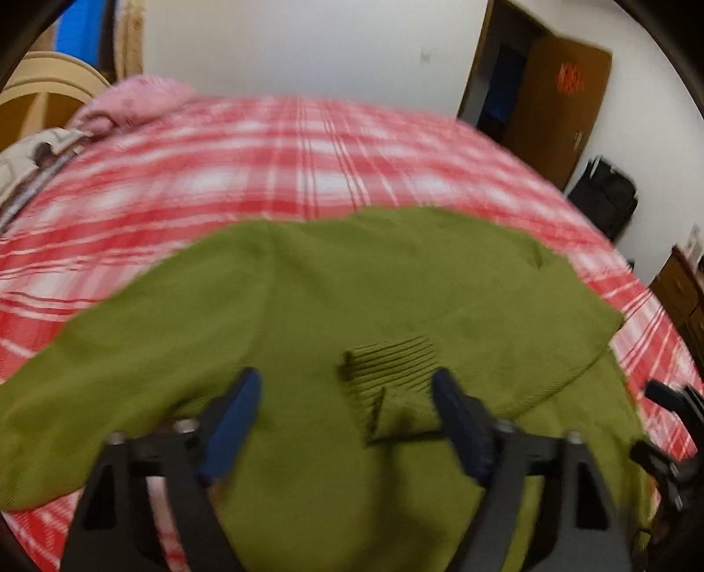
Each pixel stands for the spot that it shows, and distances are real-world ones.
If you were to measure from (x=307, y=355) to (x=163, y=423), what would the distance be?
0.092 meters

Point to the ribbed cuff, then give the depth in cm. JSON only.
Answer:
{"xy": [391, 357], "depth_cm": 15.9}

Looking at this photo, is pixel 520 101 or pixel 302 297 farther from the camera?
pixel 520 101

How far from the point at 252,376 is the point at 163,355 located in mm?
77

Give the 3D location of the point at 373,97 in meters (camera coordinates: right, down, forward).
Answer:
(0.223, -1.525, 1.605)

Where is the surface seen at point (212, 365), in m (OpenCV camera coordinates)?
(-0.073, 0.037, 0.134)

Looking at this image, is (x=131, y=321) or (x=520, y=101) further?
(x=520, y=101)

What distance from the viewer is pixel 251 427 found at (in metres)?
0.120

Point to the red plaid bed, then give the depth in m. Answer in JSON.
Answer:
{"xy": [273, 167], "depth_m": 0.343}

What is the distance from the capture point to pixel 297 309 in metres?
0.178

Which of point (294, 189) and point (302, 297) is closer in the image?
point (302, 297)

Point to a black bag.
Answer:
[611, 193]

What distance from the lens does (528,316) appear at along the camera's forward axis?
21.1cm

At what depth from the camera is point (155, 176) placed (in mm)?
299

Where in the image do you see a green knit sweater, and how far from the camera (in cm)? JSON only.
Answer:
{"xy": [334, 299], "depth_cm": 19.1}

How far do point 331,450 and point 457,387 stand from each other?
0.240 feet

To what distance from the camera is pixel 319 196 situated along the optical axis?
12.26 inches

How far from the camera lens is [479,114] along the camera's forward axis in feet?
10.037

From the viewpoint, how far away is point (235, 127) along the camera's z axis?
0.492 meters

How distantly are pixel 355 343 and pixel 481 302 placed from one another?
0.127 metres

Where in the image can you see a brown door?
(559, 97)

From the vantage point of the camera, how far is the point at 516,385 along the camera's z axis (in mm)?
163
